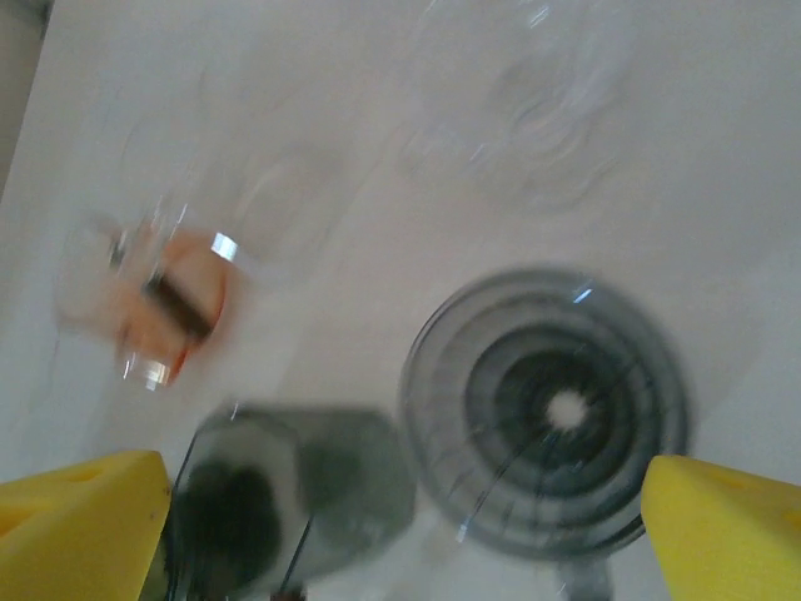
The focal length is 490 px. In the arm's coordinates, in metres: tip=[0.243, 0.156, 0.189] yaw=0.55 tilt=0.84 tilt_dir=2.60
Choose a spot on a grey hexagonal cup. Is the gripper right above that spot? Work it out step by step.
Grey hexagonal cup: at (299, 487)
Going straight down, the gripper lands at: (556, 448)
Offset right in the image ~ -0.085 m
Offset up in the image ~ -0.014 m
Image right, in the arm's axes = (cos(yaw), sin(yaw)) = (cos(0.55), sin(0.55)) = (0.853, 0.523)
Image up, in the arm's axes = (-sin(yaw), cos(yaw)) = (-0.523, 0.853)
Move = offset right * image right + offset up * image up = -0.085 * (0.853, 0.523) + (-0.014) * (-0.523, 0.853) = (-0.065, -0.056) m
New position = tip + move = (0.243, 0.156) + (-0.065, -0.056) = (0.178, 0.100) m
Length of the move = sqrt((-0.065)**2 + (-0.056)**2) = 0.086 m
Lined up (within 0.02 m)? 0.086 >= 0.02, so no
